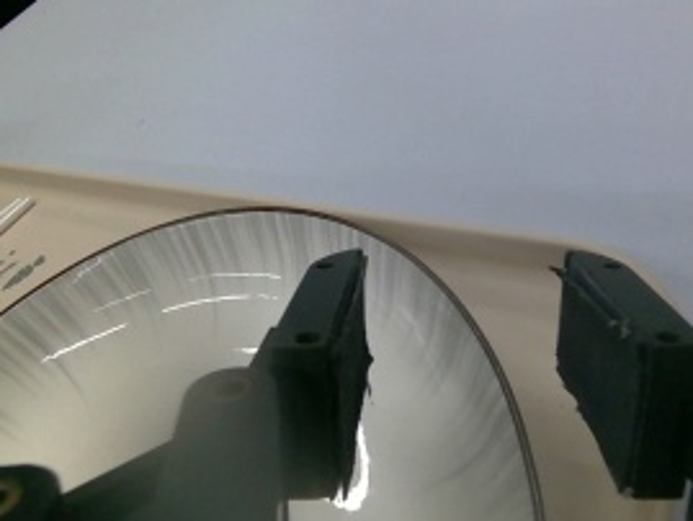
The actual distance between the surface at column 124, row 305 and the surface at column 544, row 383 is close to 13.8 cm.
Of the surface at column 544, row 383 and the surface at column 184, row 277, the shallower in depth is the surface at column 544, row 383.
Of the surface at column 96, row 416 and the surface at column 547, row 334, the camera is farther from the surface at column 96, row 416.
